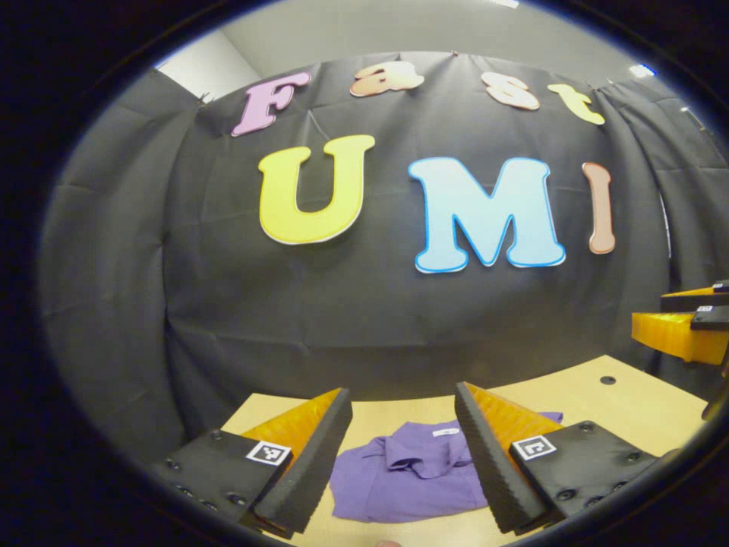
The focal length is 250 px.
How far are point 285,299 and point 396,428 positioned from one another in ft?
1.49

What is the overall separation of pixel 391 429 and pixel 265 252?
1.944 ft

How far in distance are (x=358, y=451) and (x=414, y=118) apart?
98.5 cm

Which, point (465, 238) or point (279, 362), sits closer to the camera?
point (465, 238)

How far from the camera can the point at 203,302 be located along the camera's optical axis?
2.224ft

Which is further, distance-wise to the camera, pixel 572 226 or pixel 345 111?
pixel 345 111

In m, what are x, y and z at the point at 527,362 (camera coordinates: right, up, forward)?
(0.448, -0.286, 0.526)

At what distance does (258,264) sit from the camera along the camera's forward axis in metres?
0.62

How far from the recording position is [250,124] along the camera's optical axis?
710 millimetres

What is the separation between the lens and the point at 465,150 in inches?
21.30

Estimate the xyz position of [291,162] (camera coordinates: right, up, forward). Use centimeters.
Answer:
(-22.9, 37.0, 63.5)

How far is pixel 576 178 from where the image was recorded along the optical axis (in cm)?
44.3

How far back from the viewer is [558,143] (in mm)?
453

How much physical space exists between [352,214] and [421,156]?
10.25 inches

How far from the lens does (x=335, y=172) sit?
2.010 feet

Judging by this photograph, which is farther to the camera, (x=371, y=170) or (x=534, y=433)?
(x=371, y=170)

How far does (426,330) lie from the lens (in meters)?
0.56
